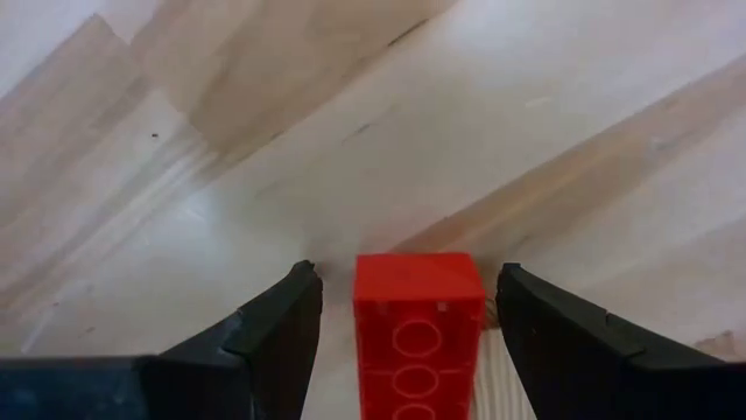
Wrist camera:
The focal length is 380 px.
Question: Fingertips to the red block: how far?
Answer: 1.9 centimetres

